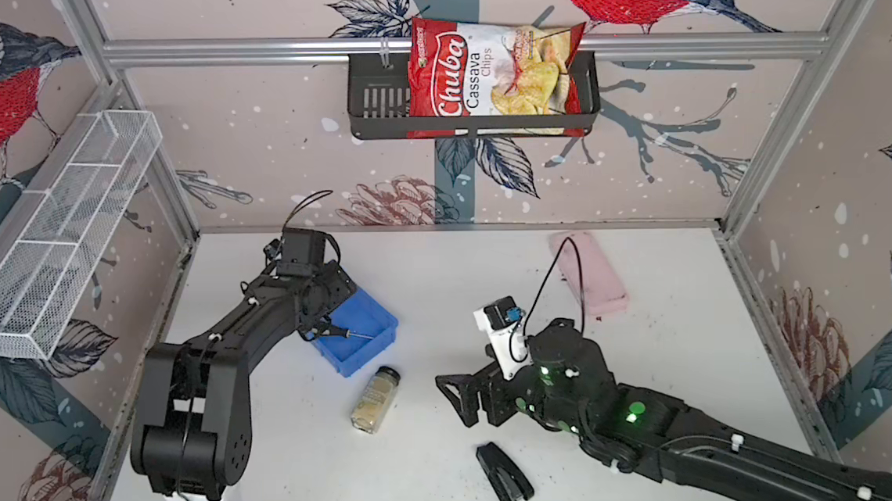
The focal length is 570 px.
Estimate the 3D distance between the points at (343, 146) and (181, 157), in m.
0.320
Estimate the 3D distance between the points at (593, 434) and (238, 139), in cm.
87.1
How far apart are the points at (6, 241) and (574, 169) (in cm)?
96.6
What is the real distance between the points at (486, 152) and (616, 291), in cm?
37.6
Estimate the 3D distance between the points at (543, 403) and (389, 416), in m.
0.380
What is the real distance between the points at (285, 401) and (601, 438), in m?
0.592
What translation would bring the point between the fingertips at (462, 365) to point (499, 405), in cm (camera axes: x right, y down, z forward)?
3.9, 3.3, -9.5
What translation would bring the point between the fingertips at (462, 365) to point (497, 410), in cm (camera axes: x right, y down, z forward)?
3.6, 3.9, -9.6
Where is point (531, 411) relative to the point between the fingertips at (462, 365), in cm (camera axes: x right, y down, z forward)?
7.3, 3.5, -11.6
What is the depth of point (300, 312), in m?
0.714
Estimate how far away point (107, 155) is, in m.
0.920
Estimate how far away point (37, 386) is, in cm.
81.8
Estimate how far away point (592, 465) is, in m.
0.897
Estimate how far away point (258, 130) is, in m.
1.089
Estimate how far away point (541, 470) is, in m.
0.894
